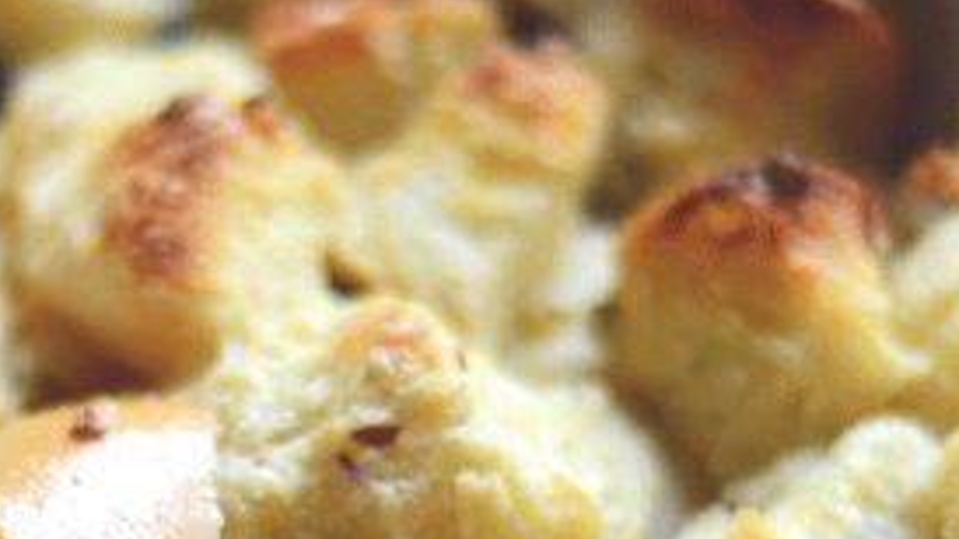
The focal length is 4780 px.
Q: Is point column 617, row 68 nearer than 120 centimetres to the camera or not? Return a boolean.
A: true
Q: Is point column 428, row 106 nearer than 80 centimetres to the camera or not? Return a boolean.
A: true
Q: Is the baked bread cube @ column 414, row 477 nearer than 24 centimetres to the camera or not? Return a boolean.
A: false
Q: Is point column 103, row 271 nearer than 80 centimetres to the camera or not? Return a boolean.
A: true
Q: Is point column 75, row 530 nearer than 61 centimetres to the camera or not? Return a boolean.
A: true
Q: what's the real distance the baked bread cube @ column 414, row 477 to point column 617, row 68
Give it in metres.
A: 0.090 metres
